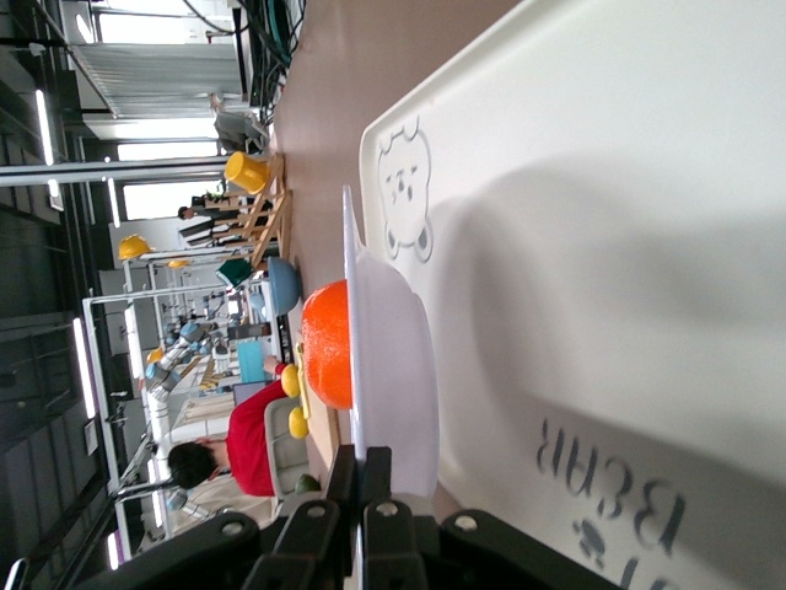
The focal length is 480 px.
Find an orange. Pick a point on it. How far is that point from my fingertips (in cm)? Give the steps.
Where the fingertips would meet: at (364, 470), depth ≈ 16.4 cm
Orange: at (327, 346), depth ≈ 22.5 cm
Ahead = object depth − fingertip depth = 22.5 − 16.4 = 6.1 cm
Right of the fingertips ≈ -2.2 cm
Down from the fingertips ≈ -3.7 cm
Total distance = √(ahead² + right² + down²) = √(6.1² + (-2.2)² + (-3.7)²) = 7.5 cm
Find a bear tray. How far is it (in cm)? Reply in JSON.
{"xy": [613, 184], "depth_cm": 16.9}
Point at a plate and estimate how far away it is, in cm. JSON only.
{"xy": [396, 357], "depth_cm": 18.3}
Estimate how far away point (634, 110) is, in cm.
15.6
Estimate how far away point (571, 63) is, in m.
0.180
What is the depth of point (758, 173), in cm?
12.2
